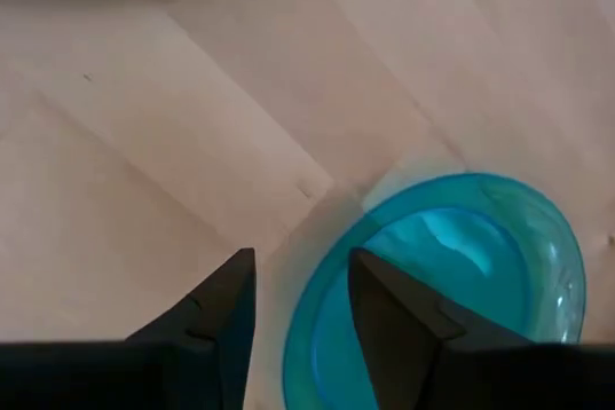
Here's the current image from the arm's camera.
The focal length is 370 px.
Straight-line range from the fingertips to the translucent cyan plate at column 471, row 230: 104 millimetres.
